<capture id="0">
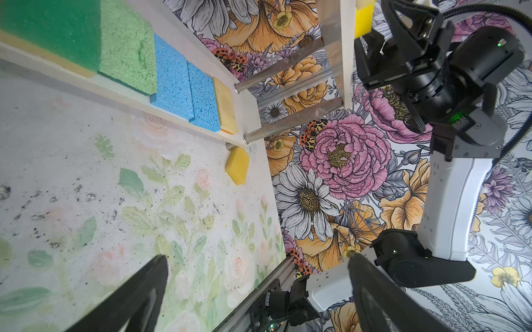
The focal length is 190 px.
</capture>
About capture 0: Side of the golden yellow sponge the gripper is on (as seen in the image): left
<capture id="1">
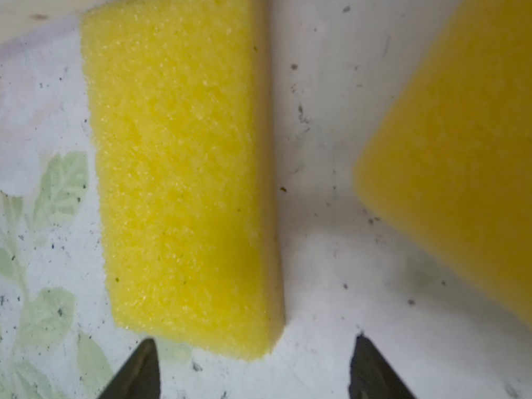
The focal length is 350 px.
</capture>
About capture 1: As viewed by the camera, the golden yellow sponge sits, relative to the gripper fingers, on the left.
